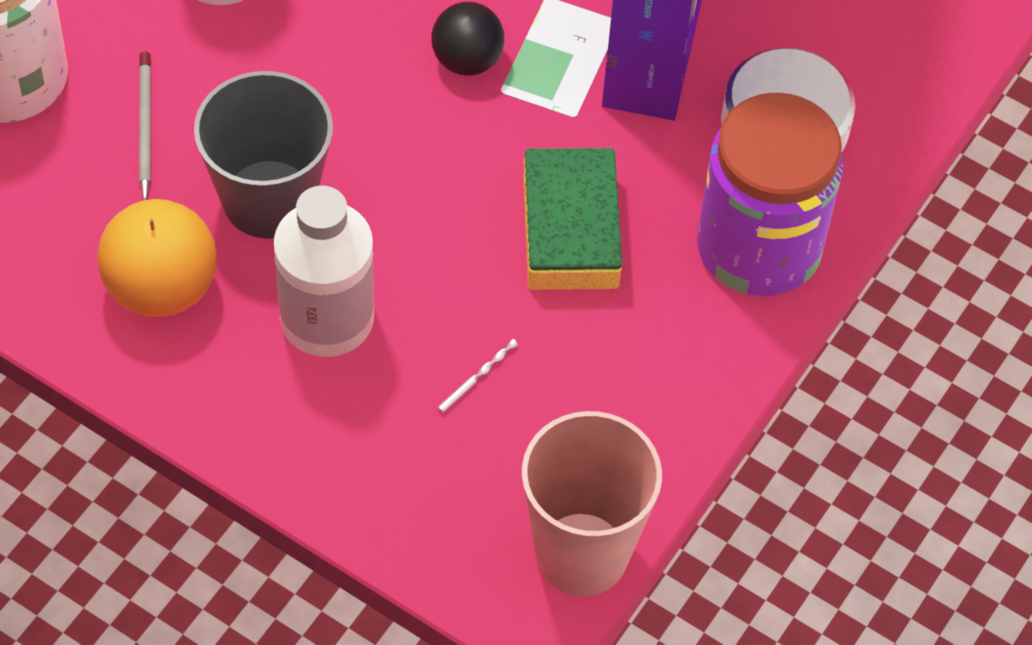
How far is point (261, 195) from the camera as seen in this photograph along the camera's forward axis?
169.9cm

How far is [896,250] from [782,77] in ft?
3.08

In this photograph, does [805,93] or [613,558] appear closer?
[613,558]

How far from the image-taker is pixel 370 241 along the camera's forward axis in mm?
1657

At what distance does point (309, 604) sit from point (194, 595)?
0.10 metres

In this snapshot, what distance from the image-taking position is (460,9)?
1.80 m

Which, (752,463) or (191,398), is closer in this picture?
(191,398)

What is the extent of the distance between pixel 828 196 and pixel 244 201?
14.24 inches

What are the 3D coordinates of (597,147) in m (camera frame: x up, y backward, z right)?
(0.112, -1.770, 0.052)

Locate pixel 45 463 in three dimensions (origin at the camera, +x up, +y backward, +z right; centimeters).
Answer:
(-13.1, -255.9, -43.8)

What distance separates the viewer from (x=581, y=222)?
173.9 cm

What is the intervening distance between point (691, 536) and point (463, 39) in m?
0.86

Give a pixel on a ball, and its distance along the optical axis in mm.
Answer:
[468,38], 1793 mm

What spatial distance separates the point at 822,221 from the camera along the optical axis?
5.556 ft

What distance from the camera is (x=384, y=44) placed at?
184.2 cm

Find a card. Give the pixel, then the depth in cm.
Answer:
[559,57], 184.1 cm

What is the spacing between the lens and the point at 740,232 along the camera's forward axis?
169.1cm

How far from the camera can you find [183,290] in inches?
66.42

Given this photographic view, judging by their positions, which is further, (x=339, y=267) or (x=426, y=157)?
(x=426, y=157)
